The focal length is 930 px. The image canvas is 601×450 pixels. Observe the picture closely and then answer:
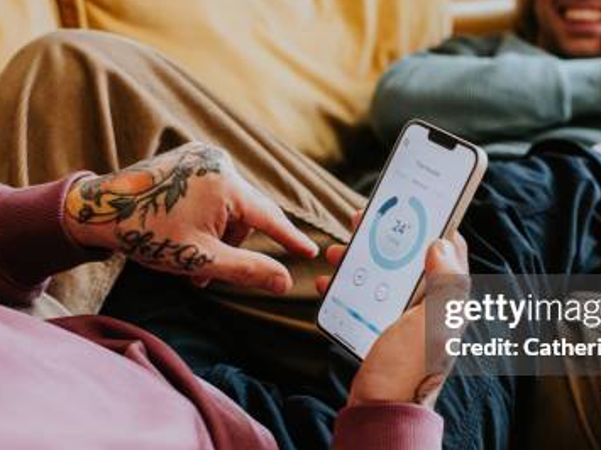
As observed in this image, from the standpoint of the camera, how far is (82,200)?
78 centimetres

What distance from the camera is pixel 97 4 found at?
118 centimetres

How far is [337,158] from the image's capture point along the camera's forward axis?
1.40 m

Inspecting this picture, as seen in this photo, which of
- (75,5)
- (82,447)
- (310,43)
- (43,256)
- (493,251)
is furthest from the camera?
(310,43)

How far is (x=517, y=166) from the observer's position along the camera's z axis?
1.08 meters

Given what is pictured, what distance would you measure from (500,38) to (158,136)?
34.6 inches

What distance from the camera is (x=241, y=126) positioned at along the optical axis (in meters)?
1.01

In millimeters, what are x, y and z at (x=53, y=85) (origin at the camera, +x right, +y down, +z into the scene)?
(-244, -138, 921)

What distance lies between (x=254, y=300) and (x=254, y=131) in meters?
0.19

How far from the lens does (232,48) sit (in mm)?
1255

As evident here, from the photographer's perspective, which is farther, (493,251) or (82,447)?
(493,251)

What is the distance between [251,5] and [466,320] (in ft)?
2.42

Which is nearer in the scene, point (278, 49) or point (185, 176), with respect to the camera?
point (185, 176)

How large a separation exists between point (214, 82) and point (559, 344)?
0.59m

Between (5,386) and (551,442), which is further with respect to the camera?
(551,442)

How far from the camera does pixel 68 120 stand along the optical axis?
927mm

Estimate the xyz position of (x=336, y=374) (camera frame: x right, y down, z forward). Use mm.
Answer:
(33, 139, 863)

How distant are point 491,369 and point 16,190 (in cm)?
45

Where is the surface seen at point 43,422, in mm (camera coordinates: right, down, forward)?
(-140, 108, 512)

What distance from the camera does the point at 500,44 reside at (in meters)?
1.58

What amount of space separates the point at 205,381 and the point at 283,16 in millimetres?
735

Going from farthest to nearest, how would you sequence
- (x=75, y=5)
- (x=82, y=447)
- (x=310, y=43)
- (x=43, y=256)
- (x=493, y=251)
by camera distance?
1. (x=310, y=43)
2. (x=75, y=5)
3. (x=493, y=251)
4. (x=43, y=256)
5. (x=82, y=447)

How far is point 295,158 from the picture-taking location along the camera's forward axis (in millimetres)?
1032
